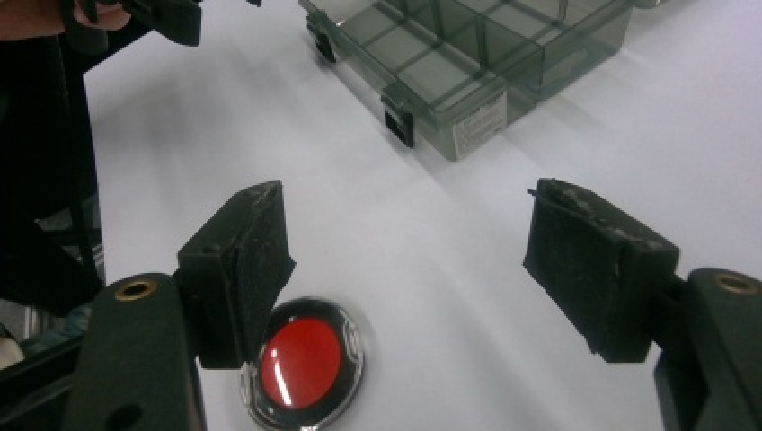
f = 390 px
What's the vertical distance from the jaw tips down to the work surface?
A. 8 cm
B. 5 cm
A. 8 cm
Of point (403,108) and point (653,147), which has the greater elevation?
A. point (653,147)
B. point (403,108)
B. point (403,108)
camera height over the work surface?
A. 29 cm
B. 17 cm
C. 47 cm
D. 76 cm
B. 17 cm
